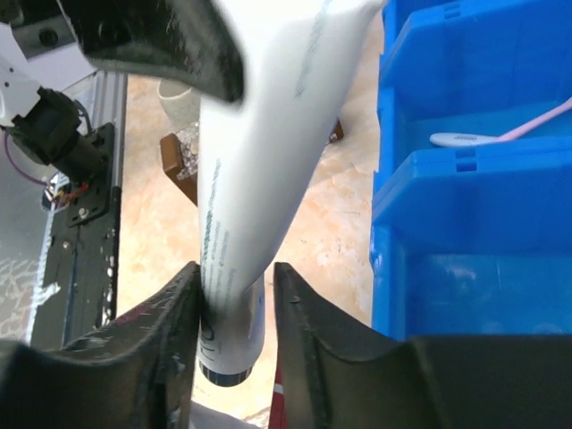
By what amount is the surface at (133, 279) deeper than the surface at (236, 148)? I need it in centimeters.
35.6 cm.
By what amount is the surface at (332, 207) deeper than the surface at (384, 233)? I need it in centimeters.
9.9 cm.
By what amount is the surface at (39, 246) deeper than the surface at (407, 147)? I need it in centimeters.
12.0 cm.
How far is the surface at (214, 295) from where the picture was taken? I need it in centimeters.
12.3 cm.
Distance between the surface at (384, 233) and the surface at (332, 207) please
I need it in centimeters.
10.5 cm.
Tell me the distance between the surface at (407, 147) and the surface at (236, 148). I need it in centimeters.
35.3 cm.
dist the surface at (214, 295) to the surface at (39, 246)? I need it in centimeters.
52.5 cm.
